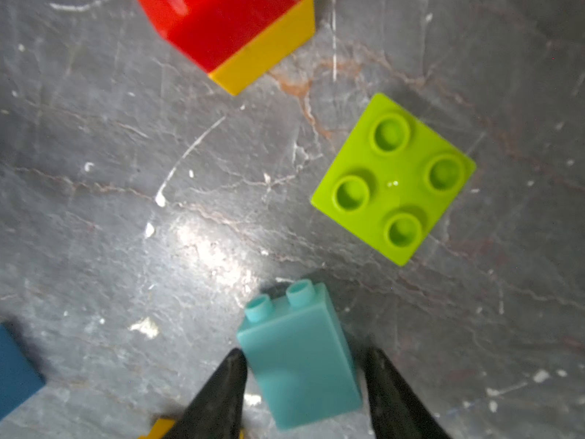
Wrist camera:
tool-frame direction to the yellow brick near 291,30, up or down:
Up
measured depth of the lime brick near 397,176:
2.5 inches
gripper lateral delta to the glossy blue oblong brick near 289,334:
Left by 0.3 inches
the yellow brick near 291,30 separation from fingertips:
4.0 inches
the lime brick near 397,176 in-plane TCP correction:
Right by 0.9 inches, up by 2.7 inches
